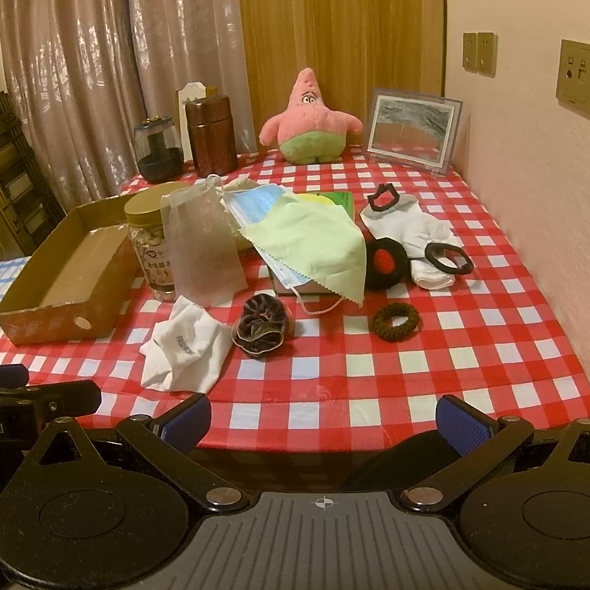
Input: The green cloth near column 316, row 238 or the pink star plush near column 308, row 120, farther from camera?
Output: The pink star plush.
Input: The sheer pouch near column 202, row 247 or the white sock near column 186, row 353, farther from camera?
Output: The sheer pouch.
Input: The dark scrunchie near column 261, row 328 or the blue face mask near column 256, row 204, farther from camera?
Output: The blue face mask.
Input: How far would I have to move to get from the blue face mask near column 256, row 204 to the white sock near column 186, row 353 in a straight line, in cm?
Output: Approximately 20.0 centimeters.
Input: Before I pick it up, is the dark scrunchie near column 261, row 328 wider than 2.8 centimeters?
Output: Yep.
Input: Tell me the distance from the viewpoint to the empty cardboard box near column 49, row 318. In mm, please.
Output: Approximately 352 millimeters.
